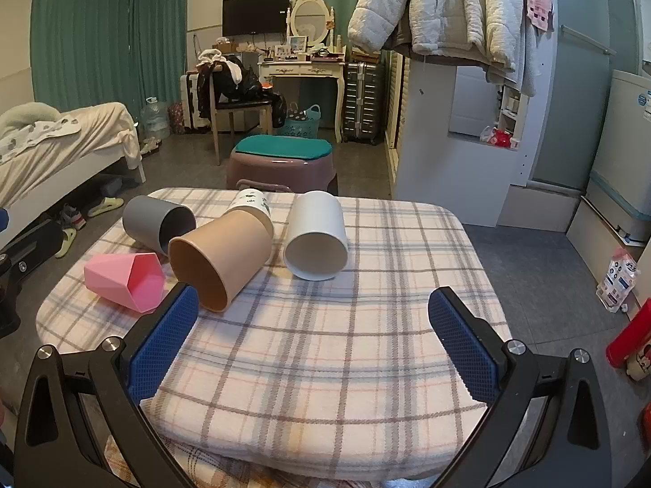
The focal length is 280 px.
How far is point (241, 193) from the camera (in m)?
0.38
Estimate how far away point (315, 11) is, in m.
2.16
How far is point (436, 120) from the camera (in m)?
1.10
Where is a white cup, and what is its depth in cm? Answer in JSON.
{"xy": [316, 237], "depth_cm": 28.9}
